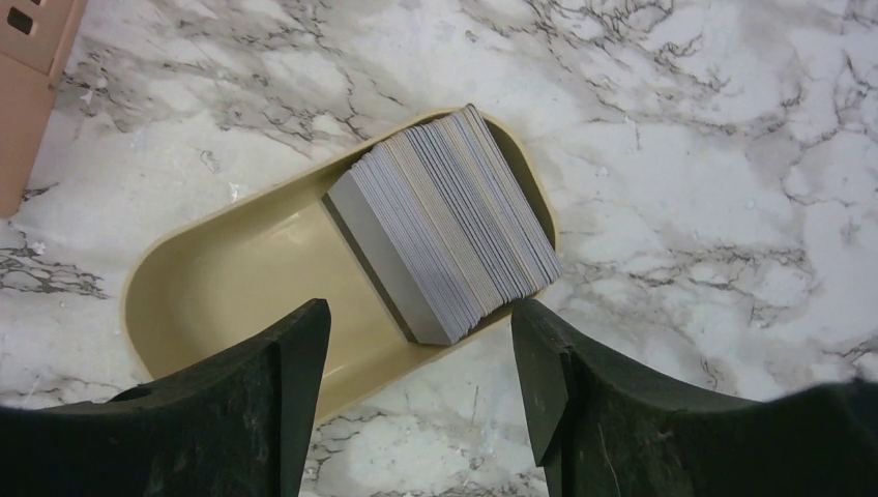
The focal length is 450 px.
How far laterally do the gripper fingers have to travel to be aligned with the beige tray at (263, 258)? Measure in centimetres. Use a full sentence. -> The lateral offset of the beige tray at (263, 258) from the gripper fingertips is 8.2 centimetres to the left.
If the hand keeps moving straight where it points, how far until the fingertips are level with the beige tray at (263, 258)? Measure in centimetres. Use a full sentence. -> In the pointing direction, the distance still to close between the jaws and the beige tray at (263, 258) is 6.1 centimetres.
